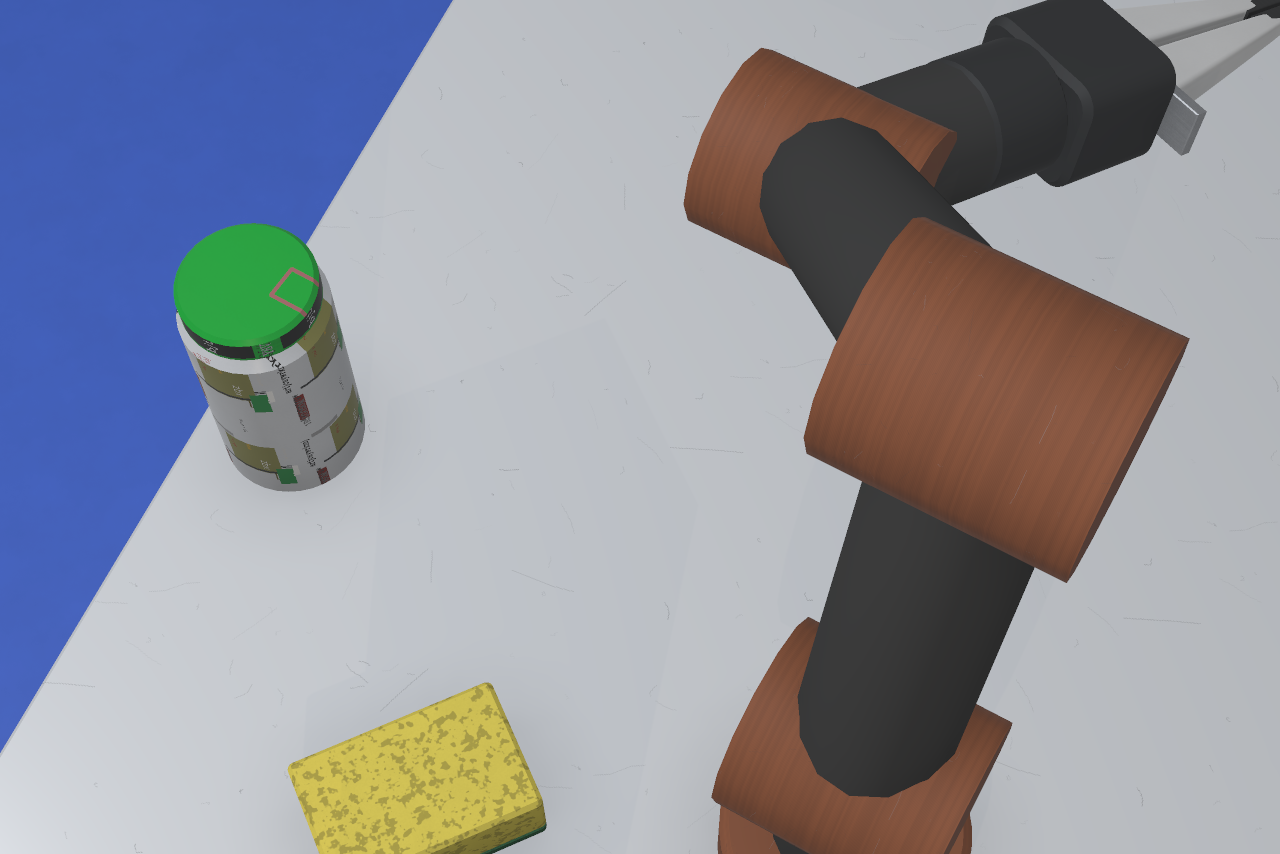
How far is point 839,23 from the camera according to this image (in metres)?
1.09

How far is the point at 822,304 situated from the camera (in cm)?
70.9

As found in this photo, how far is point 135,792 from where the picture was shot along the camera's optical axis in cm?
89.2

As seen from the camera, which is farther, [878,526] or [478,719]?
[478,719]

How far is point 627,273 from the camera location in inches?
39.92

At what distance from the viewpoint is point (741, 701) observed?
909mm

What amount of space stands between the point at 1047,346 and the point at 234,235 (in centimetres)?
40.9

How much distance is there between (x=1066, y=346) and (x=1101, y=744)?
0.37 m

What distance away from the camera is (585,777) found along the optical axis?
893mm

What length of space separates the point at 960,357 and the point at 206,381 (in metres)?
0.41

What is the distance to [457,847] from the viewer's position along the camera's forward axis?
850mm

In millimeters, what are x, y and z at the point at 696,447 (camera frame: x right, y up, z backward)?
(26, -10, -968)

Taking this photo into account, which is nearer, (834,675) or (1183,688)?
(834,675)

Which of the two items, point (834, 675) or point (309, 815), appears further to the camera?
point (309, 815)

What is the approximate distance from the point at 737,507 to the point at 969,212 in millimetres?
201

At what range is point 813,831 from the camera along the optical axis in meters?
0.75

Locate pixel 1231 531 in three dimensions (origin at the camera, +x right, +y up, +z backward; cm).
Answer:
(27.0, -4.8, -94.5)
